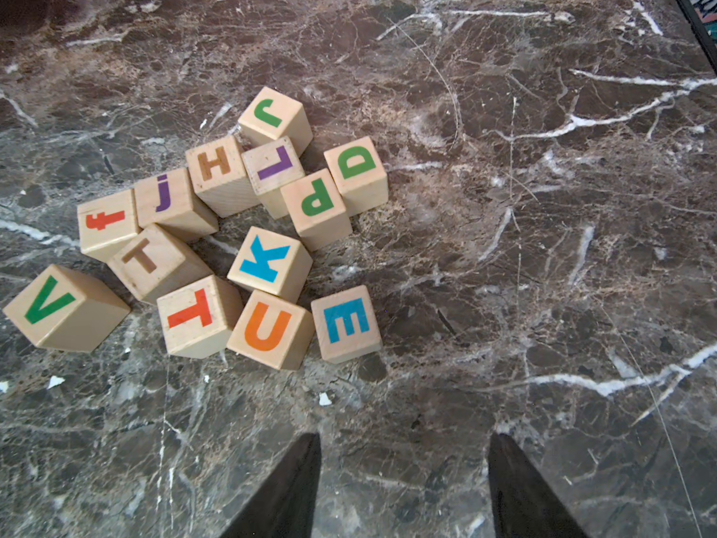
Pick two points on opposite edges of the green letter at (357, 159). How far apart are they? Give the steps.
Actual size ≈ 2.0 cm
Edges: (339, 167), (371, 154)
Apparent size = √((371 − 339)² + (167 − 154)²) = 35 px
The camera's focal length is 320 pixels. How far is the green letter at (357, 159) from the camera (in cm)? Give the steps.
Distance = focal length × actual size ÷ apparent size = 320 × 2.0 ÷ 35 = 18.3 cm
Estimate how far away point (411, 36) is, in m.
0.261
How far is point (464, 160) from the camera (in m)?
0.225
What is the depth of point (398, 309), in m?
0.191
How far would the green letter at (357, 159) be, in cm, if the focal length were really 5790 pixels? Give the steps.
Distance = focal length × actual size ÷ apparent size = 5790 × 2.0 ÷ 35 = 330.9 cm
